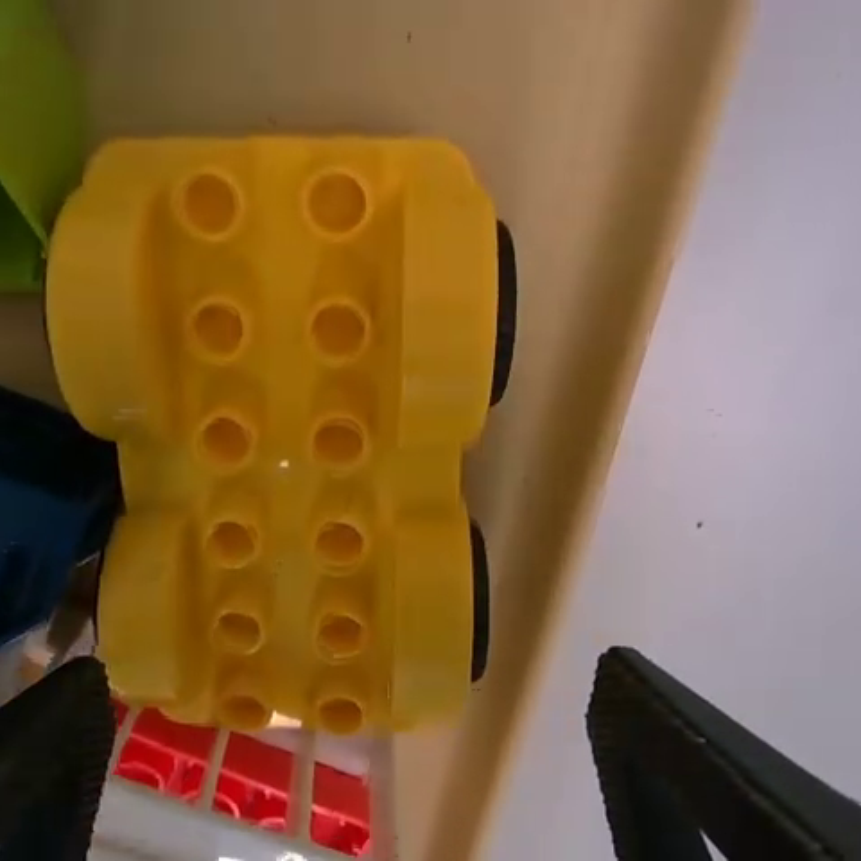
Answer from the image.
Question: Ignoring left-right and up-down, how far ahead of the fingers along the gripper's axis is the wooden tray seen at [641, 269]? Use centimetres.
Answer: Around 4.1 cm.

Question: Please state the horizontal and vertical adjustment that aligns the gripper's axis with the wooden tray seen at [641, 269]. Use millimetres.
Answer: 46 mm to the right, 48 mm up.

